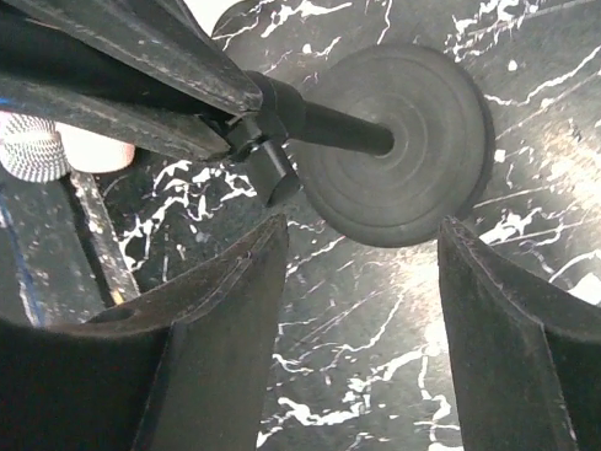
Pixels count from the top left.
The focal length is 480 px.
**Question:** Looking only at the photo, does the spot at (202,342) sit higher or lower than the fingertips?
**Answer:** Lower

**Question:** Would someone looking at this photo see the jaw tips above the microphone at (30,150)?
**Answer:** No

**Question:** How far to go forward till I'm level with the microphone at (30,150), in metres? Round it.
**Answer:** 0.14 m

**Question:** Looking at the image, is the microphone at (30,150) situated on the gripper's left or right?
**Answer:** Left

